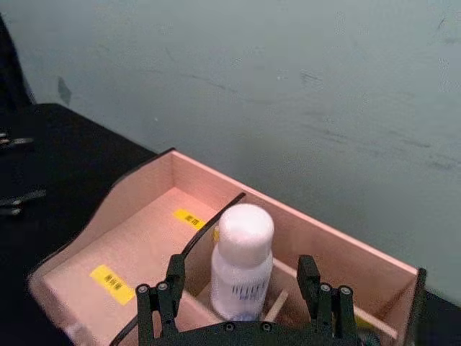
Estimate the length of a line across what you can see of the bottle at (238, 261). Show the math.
Real span ≈ 4.2 cm
Endpoints: (211, 261), (272, 263)
Span in pixels = √((272 - 211)² + (263 - 261)²) = 61 px
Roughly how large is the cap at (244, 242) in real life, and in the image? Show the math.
Real span ≈ 3.9 cm
Endpoints: (243, 266), (247, 204)
Span in pixels = √((247 - 243)² + (266 - 204)²) = 62 px
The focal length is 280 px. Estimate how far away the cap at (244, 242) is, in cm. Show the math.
Depth = focal length × real span / span in pixels = 280 × 3.9 / 62 = 17.6 cm
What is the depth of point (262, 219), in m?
0.178
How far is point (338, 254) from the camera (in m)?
0.254
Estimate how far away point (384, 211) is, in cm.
34.6
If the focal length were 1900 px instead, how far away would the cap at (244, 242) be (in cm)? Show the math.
Depth = focal length × real span / span in pixels = 1900 × 3.9 / 62 = 119.5 cm
